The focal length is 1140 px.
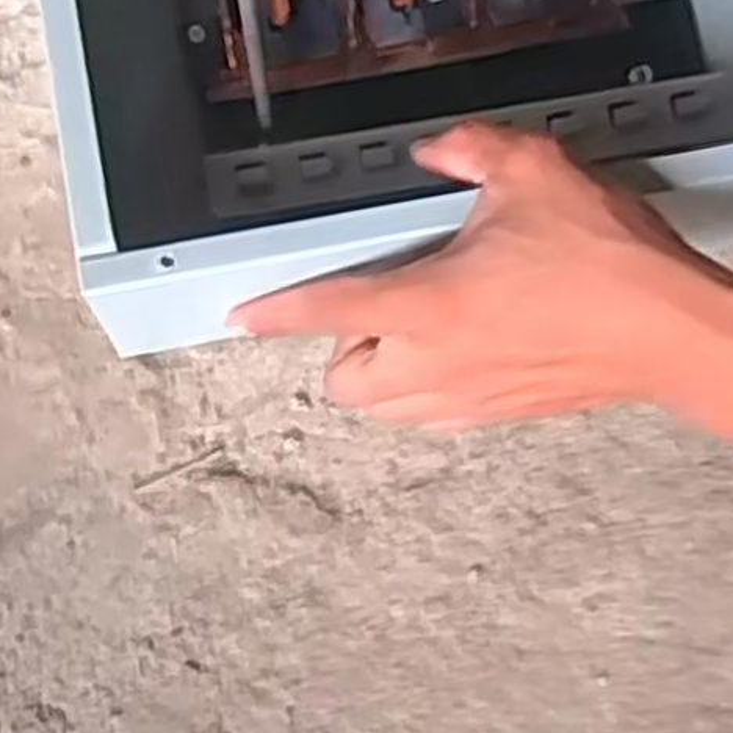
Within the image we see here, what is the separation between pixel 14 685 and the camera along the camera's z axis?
0.407 meters

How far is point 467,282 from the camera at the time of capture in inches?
14.11

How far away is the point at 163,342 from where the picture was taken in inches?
17.34

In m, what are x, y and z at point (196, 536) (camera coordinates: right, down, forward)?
(-0.065, 0.064, 0.426)

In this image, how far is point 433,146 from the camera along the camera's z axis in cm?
39.1

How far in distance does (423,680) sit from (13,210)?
24.5cm

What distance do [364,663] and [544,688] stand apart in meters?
0.066

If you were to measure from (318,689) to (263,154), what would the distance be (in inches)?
8.03

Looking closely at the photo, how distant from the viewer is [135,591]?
42.0cm

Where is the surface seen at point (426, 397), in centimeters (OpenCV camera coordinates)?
(2.0, 1.1, 39.1)

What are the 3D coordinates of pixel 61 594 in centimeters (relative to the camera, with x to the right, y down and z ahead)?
(-11.4, 8.5, 41.7)

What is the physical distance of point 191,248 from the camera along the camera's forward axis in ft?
1.205

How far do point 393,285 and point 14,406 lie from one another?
0.545ft

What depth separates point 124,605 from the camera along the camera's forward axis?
418 mm

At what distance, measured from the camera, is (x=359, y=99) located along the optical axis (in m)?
0.464

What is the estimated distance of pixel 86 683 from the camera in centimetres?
40.8

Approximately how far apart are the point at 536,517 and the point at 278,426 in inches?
4.10

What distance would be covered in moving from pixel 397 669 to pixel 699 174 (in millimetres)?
202
